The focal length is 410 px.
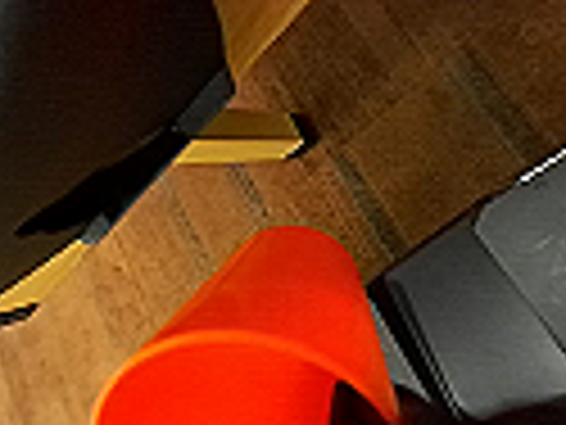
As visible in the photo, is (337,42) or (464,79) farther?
(337,42)

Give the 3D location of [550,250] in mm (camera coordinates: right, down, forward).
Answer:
(293, 42, 431)

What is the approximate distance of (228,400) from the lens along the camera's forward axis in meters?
0.135

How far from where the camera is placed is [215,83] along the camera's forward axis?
0.514 feet

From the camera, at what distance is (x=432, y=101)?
30.79 inches

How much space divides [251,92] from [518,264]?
2.653 feet

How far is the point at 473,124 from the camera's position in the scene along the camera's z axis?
0.741 metres

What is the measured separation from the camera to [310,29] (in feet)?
3.065

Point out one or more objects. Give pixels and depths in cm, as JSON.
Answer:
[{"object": "wooden floor", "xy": [436, 101], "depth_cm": 77.7}, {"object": "orange bowl", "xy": [255, 341], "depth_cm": 9.7}]

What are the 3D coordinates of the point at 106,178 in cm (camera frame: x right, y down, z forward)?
(-7.5, -1.4, 17.9)

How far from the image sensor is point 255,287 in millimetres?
118

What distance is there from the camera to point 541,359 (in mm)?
462

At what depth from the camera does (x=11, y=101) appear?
3.78 inches

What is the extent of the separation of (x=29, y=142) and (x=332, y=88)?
86.4 cm

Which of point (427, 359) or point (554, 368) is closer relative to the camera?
point (554, 368)

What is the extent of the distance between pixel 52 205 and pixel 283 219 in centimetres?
91.6

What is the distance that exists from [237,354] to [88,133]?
8.5 centimetres

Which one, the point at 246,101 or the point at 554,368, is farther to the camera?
the point at 246,101
